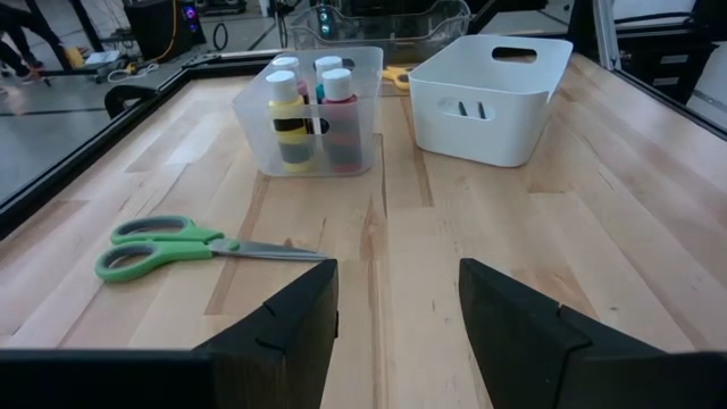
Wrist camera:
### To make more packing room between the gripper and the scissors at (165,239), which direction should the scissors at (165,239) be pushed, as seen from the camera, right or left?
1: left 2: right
1

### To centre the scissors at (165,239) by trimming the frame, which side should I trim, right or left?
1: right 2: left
1

